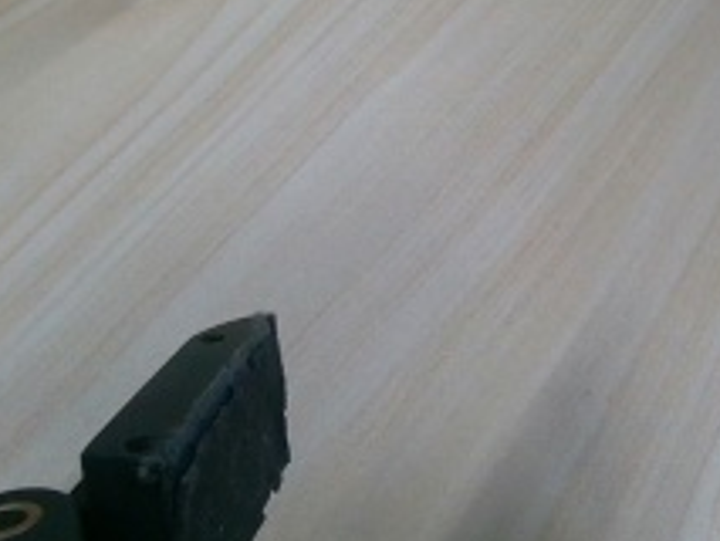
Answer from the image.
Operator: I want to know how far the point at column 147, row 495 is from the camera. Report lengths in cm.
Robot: 6.7 cm
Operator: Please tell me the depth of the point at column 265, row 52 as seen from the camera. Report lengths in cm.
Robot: 18.3 cm
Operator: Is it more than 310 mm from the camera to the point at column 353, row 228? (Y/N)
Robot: N
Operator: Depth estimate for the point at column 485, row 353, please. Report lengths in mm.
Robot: 146 mm
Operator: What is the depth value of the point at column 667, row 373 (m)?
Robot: 0.144 m
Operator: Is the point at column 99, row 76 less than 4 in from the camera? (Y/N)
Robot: N
